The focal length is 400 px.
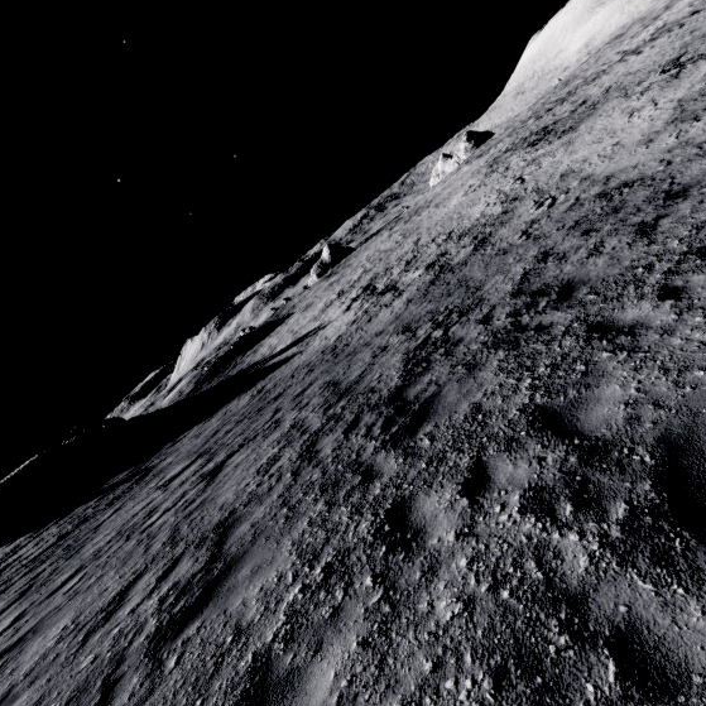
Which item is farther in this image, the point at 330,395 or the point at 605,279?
the point at 330,395

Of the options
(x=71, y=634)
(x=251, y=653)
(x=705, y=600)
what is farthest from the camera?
(x=71, y=634)

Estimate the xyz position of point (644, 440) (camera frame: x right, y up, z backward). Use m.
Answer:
(2.71, -0.81, -3.64)

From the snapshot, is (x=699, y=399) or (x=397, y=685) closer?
(x=397, y=685)

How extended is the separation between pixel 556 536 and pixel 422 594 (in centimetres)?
127

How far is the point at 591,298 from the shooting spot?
23.3 feet

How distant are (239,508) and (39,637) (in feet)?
14.7

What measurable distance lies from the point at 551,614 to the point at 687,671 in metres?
0.80

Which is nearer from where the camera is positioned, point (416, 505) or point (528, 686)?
point (528, 686)

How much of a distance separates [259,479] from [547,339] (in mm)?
6361

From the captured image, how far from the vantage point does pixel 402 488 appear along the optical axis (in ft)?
17.2

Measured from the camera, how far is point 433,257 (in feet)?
78.6

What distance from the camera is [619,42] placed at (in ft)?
229

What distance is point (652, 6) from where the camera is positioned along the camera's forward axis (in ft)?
261

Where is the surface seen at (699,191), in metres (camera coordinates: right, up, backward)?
(7.42, 3.46, -8.53)

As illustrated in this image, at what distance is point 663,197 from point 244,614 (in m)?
12.1

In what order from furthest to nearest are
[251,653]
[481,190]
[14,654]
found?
[481,190] → [14,654] → [251,653]

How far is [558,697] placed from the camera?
230cm

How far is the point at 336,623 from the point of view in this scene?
12.5ft

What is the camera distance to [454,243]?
76.9 feet

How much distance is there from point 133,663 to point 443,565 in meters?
4.44

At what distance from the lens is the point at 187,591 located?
6.05m

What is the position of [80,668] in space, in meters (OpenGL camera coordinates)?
(-3.92, -4.55, -5.81)
